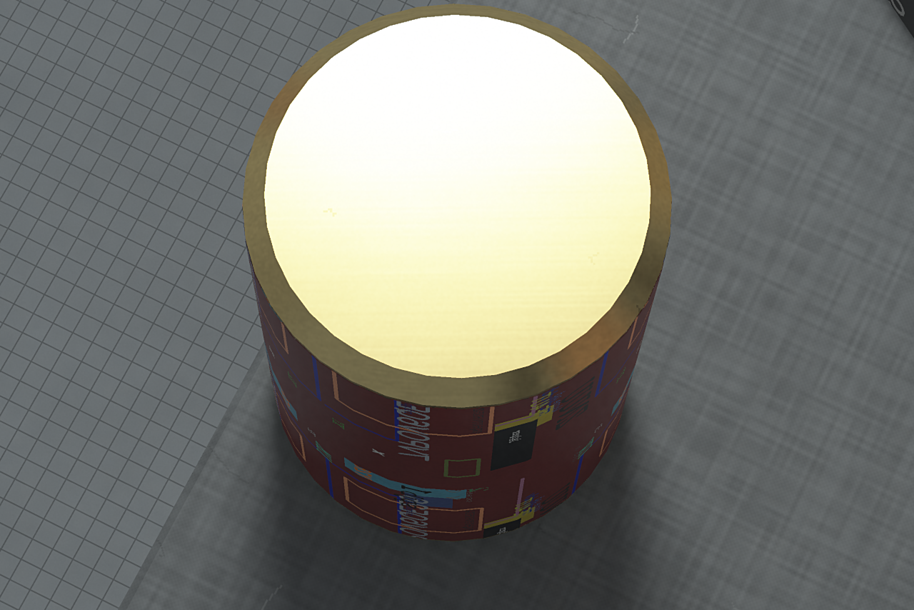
camera-to-can seen at <454, 265> distance:
17 inches
the spot at <322, 349> camera distance:
17 inches
shallower of the spot at <251, 119> and the spot at <658, 124>:
The spot at <658, 124>
the spot at <783, 186> depth from viewpoint:
22 inches
Euclidean the can seen at <454, 265>–the spot at <658, 124>:
5 inches
